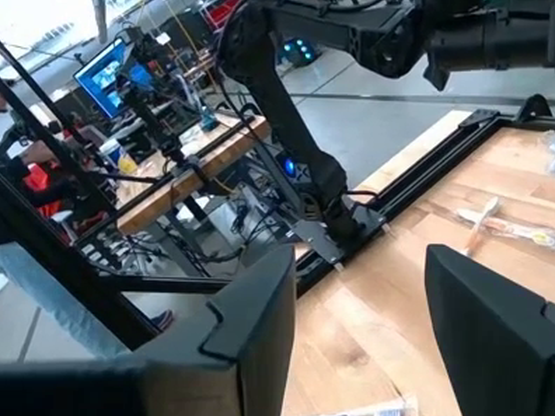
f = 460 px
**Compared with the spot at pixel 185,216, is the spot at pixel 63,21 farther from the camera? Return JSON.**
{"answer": true}

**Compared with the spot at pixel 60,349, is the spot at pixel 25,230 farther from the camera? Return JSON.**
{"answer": false}

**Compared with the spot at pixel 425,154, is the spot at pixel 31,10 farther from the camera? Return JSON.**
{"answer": true}

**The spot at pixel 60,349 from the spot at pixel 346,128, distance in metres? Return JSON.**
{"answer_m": 2.79}

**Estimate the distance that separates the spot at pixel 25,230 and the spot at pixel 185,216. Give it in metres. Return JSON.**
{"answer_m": 2.99}

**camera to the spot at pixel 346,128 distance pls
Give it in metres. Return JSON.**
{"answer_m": 3.87}

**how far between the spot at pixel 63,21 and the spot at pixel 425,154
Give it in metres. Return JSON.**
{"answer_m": 4.79}

